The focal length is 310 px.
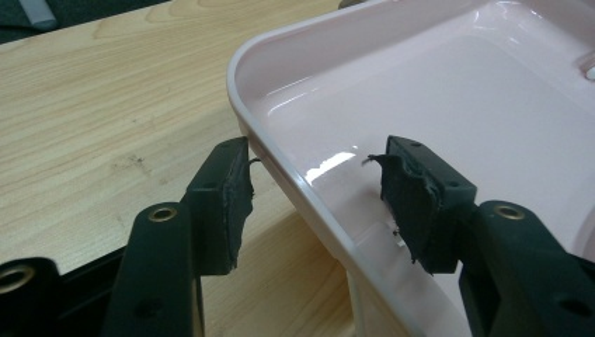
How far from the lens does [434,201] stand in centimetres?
8.2

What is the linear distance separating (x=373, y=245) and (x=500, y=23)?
0.607 ft

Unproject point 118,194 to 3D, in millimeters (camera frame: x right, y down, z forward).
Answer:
(-107, 15, 181)

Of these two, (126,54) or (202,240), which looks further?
(126,54)

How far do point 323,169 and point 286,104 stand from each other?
42 mm

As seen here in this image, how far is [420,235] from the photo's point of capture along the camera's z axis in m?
0.089

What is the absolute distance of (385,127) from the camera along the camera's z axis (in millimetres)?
165

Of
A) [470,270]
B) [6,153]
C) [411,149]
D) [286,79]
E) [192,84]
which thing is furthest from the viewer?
[192,84]

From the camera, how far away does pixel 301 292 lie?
0.579ft

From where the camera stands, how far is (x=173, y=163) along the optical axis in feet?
0.645

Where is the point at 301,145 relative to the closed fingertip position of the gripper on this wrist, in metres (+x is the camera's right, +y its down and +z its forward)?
(-0.003, -0.007, 0.042)

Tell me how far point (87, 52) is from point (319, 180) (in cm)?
20.4

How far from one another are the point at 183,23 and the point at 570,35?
0.283 metres

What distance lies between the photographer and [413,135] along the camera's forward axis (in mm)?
166

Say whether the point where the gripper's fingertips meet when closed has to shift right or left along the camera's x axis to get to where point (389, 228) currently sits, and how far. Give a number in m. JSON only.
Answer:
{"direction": "right", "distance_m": 0.036}

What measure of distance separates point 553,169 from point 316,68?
144 mm

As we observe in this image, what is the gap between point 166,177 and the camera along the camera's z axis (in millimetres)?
191

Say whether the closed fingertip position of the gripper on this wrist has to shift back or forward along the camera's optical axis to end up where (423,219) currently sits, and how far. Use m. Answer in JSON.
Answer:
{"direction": "back", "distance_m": 0.020}

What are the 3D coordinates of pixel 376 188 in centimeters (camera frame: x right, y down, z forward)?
(3.8, 1.0, 14.5)

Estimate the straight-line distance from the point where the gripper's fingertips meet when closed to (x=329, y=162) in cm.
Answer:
4.2

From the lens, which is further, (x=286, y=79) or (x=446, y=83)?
(x=446, y=83)

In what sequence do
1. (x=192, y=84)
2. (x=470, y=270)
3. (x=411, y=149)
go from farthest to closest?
(x=192, y=84), (x=411, y=149), (x=470, y=270)

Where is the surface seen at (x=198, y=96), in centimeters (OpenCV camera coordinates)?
(-7.3, -5.4, 22.4)

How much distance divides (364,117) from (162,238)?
0.127 metres

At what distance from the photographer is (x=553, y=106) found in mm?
186

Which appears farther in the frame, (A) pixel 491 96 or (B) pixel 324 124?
(A) pixel 491 96

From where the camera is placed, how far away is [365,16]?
0.152 metres
